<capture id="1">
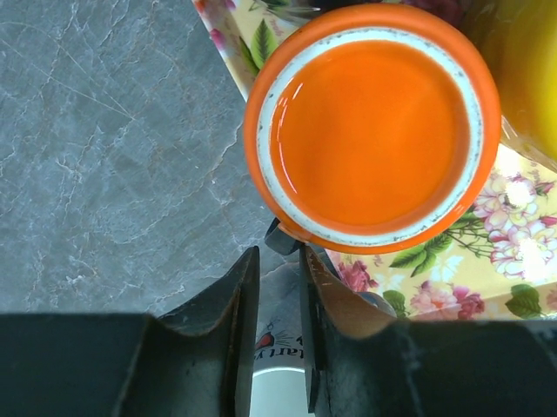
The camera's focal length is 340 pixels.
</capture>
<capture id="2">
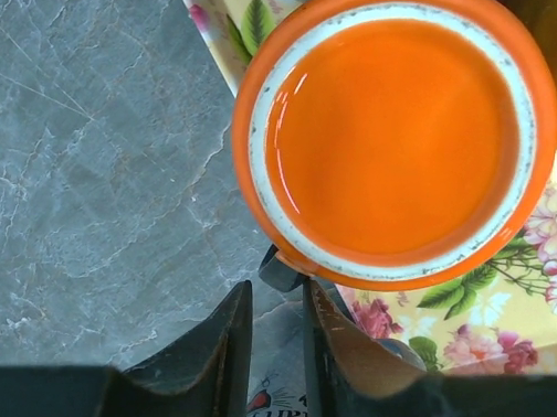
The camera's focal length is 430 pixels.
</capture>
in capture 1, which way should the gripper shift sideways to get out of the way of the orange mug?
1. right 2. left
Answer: 2
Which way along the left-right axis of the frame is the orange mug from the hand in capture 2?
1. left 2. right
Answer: 2
